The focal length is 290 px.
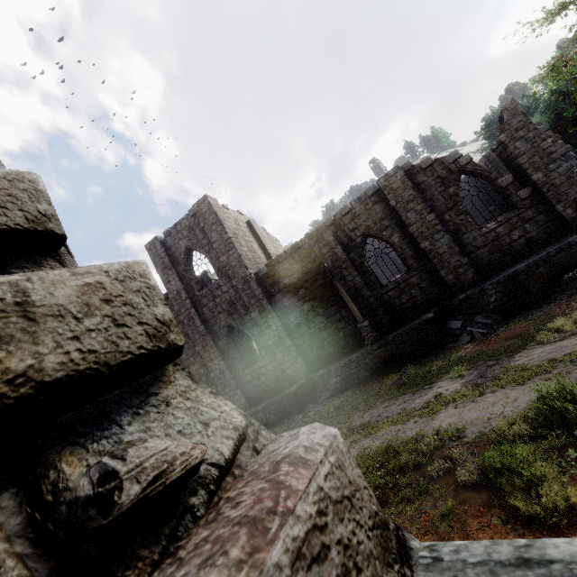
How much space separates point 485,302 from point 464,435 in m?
7.97

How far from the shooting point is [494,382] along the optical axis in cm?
795

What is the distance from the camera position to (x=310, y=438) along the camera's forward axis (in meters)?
0.93

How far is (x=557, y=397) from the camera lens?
5.72 metres

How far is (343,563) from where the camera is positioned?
719 mm

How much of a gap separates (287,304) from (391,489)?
11723 millimetres

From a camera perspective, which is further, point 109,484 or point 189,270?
point 189,270

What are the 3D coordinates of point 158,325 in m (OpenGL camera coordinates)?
(-0.54, -0.15, -1.19)

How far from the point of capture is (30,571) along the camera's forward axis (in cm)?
65

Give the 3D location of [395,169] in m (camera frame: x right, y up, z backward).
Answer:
(5.44, 6.03, -14.68)

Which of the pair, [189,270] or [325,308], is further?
[189,270]

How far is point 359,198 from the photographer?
1563 cm

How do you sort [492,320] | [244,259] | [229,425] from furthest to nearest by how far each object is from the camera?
[244,259] → [492,320] → [229,425]

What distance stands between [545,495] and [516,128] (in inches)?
590

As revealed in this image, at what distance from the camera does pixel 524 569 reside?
0.68 metres

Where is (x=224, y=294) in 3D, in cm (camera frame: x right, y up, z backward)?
(-408, -38, -1853)

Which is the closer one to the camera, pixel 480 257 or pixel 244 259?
pixel 480 257

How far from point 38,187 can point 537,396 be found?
859cm

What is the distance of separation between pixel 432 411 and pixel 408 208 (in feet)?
32.9

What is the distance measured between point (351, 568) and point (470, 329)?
13.5 meters

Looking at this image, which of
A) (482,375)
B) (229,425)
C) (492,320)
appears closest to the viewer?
(229,425)

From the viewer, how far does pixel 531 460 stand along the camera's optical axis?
4.94 metres

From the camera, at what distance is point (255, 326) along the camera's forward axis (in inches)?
707
